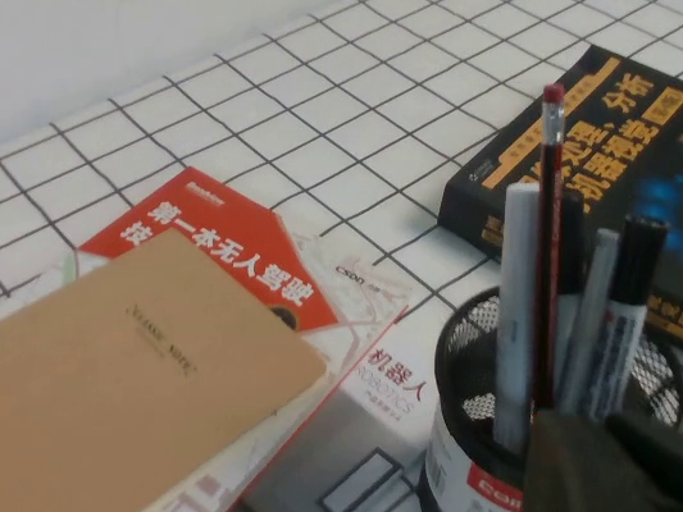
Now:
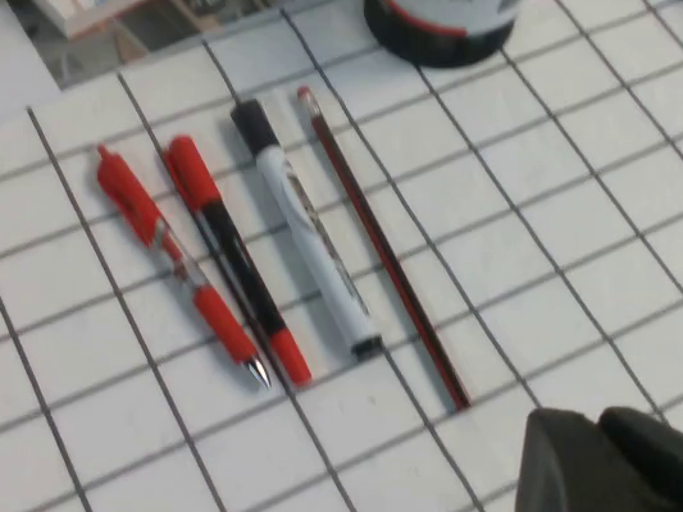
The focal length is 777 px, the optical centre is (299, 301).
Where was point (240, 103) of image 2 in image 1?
out of view
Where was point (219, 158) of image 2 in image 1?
out of view
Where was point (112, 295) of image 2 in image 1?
out of view
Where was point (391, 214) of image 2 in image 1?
out of view
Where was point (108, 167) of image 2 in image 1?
out of view
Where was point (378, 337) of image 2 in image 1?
out of view
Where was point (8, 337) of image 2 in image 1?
out of view
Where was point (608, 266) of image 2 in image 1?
out of view
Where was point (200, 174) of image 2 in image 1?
out of view
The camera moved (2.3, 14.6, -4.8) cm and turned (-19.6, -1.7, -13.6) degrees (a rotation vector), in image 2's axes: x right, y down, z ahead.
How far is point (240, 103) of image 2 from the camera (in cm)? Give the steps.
In image 1: out of view, so can't triangulate
Depth: about 38.3 cm
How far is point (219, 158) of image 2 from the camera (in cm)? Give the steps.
In image 1: out of view, so can't triangulate
Depth: about 38.6 cm
